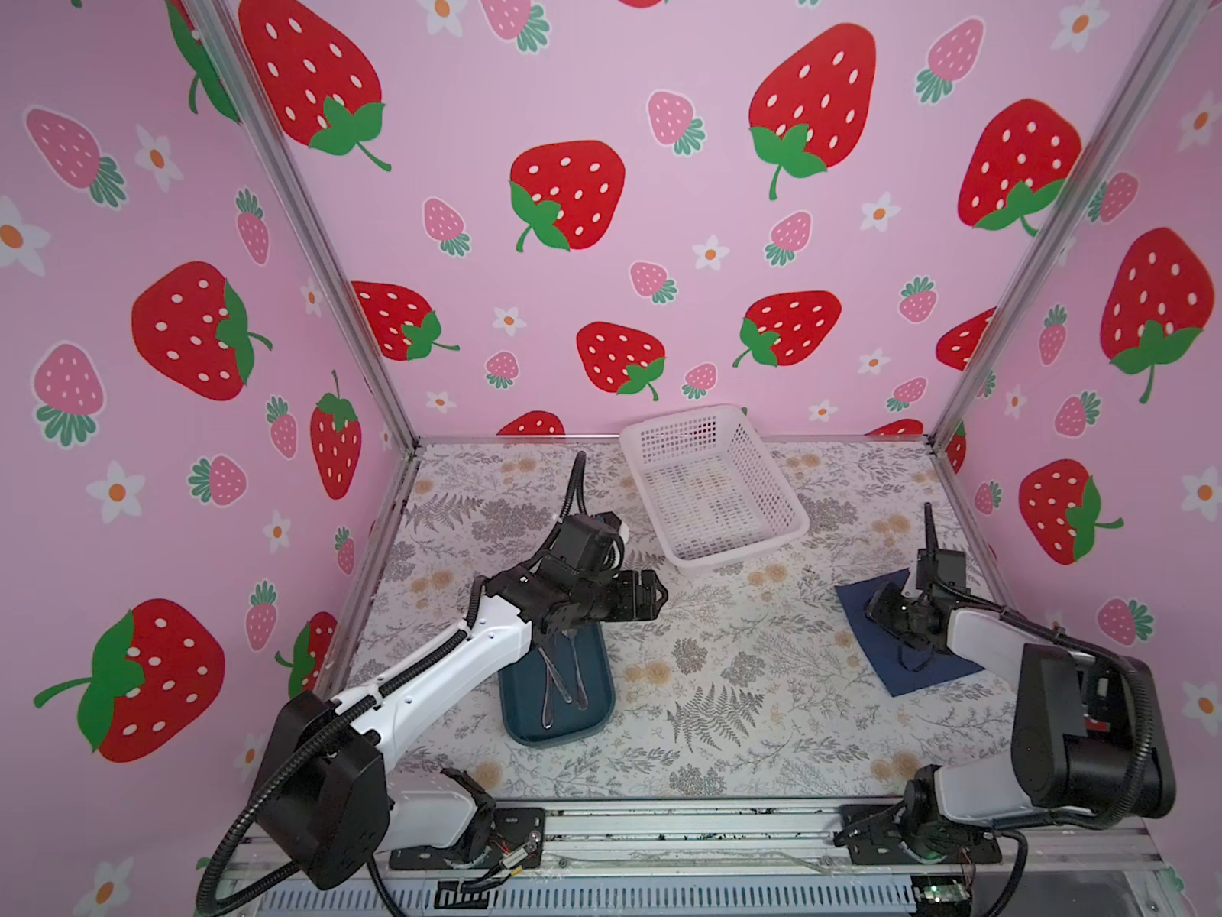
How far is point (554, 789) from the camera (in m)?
0.801
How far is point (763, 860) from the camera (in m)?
0.743
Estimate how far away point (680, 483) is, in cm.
115.6
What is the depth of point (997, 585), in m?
1.064
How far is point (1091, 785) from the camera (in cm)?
44.0
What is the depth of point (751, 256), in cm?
97.2
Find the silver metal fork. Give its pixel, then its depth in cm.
(552, 680), 89.1 cm
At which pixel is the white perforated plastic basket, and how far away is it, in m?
(712, 494), 1.138 m
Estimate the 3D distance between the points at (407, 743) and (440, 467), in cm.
82.1
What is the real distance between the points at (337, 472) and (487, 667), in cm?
65.3
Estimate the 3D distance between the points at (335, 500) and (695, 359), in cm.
72.8
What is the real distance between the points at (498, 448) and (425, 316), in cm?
30.9
